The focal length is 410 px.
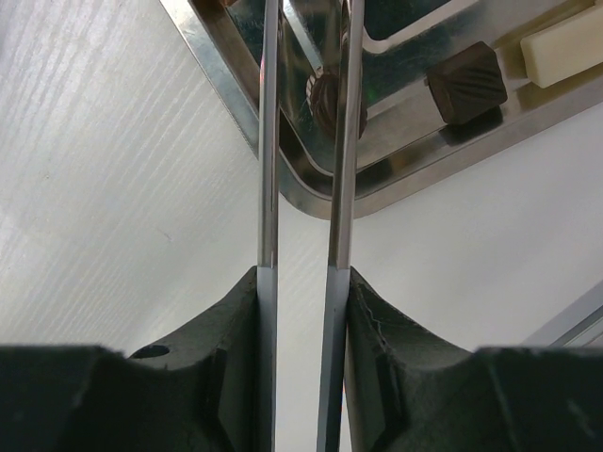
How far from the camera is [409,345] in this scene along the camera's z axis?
77 millimetres

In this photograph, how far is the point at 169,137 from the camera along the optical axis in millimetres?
196

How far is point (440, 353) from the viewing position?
0.070 m

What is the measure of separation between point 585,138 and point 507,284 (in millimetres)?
87

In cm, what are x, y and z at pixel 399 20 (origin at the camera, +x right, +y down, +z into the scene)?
(4.2, -8.8, 17.3)

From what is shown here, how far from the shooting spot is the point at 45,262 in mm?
226

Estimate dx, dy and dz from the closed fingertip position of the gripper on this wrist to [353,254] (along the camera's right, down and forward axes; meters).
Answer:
(0.028, -0.002, 0.073)

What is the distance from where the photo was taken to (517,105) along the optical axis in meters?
0.182

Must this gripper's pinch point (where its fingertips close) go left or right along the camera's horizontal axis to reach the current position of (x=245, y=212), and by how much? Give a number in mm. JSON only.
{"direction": "left", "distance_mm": 30}

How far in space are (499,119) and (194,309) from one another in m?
0.190

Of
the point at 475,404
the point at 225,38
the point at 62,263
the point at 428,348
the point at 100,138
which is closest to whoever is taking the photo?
the point at 475,404

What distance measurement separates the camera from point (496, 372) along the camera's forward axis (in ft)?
0.108

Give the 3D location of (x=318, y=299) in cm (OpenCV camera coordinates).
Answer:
(1.0, 4.3, 23.7)

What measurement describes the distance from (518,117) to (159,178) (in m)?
0.172

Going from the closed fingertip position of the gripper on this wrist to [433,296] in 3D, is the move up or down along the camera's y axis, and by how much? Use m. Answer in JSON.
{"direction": "down", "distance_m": 0.023}

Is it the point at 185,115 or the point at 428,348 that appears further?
the point at 185,115

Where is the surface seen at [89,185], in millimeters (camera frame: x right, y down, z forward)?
(-107, -20, 207)

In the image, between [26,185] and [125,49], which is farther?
[26,185]

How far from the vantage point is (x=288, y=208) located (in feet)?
0.693

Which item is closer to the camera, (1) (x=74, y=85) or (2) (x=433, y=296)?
(1) (x=74, y=85)

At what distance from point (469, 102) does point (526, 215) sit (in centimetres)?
7.8

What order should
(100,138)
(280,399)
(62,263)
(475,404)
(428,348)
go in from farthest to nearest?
(280,399) → (62,263) → (100,138) → (428,348) → (475,404)

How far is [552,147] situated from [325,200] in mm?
114

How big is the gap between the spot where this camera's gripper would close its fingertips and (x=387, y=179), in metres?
0.075

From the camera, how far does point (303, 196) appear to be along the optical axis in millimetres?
196

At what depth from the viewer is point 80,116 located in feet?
0.629
